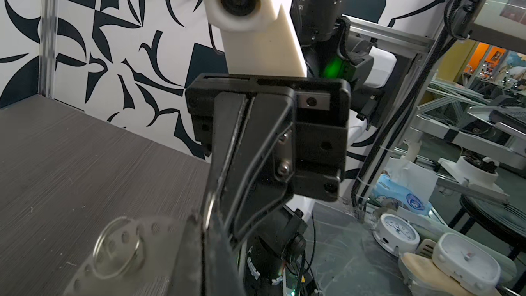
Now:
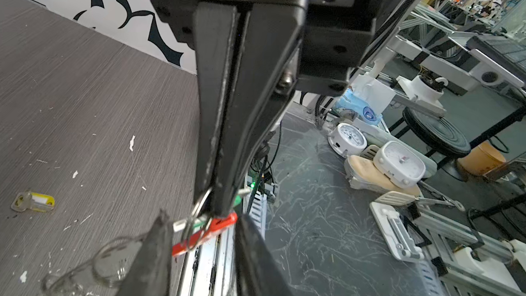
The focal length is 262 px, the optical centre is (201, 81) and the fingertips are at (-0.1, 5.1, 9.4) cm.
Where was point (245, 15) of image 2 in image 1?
[251, 99]
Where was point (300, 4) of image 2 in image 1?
[289, 95]
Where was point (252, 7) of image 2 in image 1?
[256, 95]
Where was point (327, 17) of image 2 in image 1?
[313, 118]
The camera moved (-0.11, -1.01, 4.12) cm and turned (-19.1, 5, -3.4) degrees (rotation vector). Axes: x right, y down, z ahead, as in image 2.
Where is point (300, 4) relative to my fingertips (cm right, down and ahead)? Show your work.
Same point in image 1: (289, 95)
Lens distortion: small
Without the rotation = (289, 95) rotated by (19.1, -5, 3.4) degrees = (268, 11)
Shift in x = 268 − 300 = -32 px
Pixels from centre = 268 − 201 = 67 px
Depth = (focal length × move right − pixels from centre × move ahead) / shift = (262 × (-0.11) − 67 × 4.12) / (-32) = (-28.82 − 276.04) / (-32) = -304.86 / (-32) = 9.5 cm
Right of the camera ≈ 3.6 cm
Down from the camera ≈ -2.6 cm
Offset = (right, down, depth) − fingertips = (3.6, -2.6, 9.5) − (-0.1, 5.1, 9.4) = (3.7, -7.7, 0.1) cm
Between the fingers? no
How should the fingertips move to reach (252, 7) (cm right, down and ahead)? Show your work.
Same point in image 1: (256, 95)
Lens distortion: small
Without the rotation = (256, 95) rotated by (19.1, -5, 3.4) degrees = (236, 9)
Shift in x = 236 − 252 = -16 px
Pixels from centre = 236 − 201 = 35 px
Depth = (focal length × move right − pixels from centre × move ahead) / shift = (262 × (-0.11) − 35 × 4.12) / (-16) = (-28.82 − 144.2) / (-16) = -173.02 / (-16) = 10.8 cm
Right of the camera ≈ 2.1 cm
Down from the camera ≈ -2.9 cm
Offset = (right, down, depth) − fingertips = (2.1, -2.9, 10.8) − (-0.1, 5.1, 9.4) = (2.2, -8.0, 1.4) cm
Between the fingers? no
